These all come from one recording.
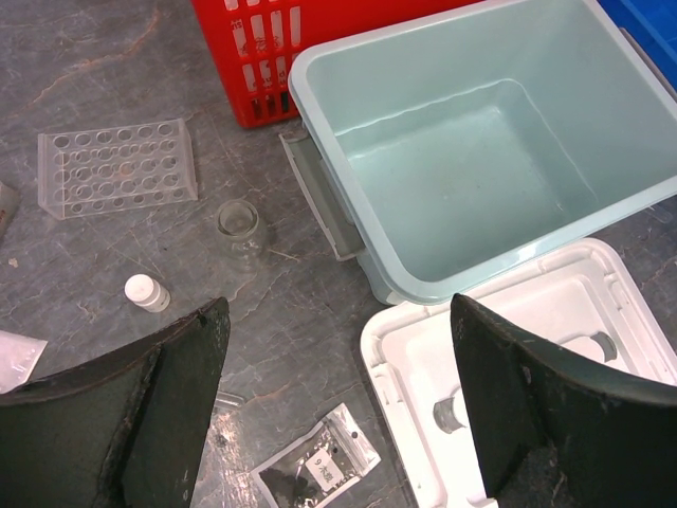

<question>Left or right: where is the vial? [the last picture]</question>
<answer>Left.</answer>
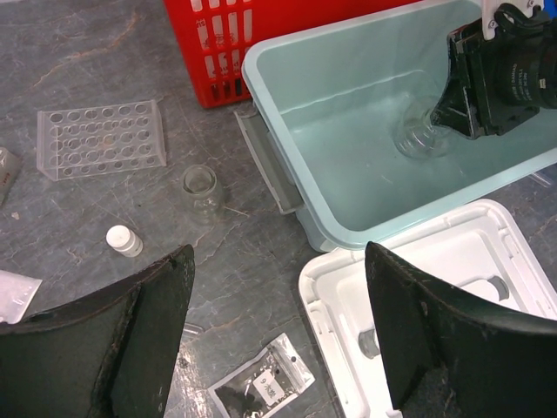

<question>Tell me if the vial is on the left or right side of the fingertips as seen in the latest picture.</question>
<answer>Left.</answer>
